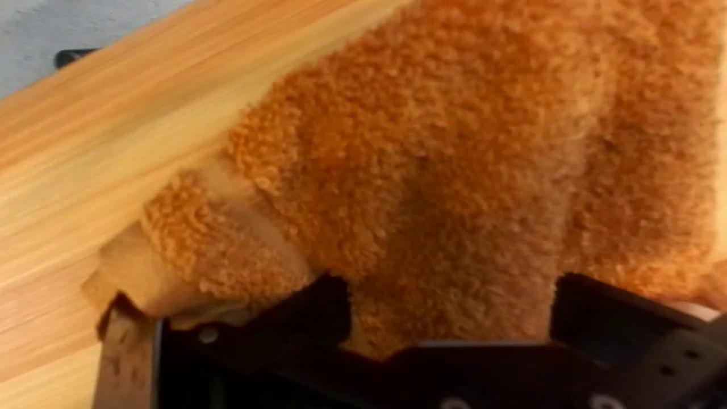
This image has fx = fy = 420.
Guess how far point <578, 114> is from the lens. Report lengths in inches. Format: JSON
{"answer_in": 4.0}
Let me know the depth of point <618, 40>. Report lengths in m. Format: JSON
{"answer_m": 0.099}
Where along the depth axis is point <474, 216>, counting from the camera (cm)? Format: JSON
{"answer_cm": 10.9}
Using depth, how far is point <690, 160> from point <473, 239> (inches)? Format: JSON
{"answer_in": 2.2}
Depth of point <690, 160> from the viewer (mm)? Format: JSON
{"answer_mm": 105}
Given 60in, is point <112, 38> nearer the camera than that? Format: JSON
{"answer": true}
